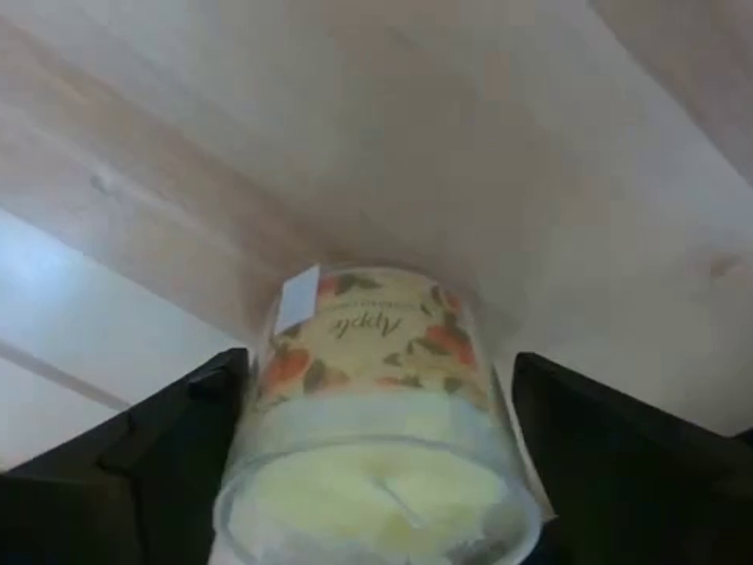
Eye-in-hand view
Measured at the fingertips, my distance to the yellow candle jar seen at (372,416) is 3.1 cm.
